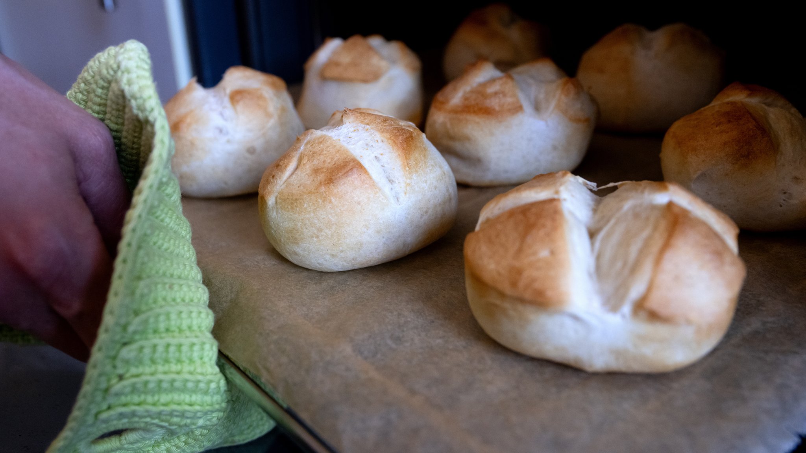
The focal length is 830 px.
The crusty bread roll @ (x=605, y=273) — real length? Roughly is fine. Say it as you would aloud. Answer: Nine centimetres.
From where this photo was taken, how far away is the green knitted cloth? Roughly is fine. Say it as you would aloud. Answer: Twenty-eight centimetres.
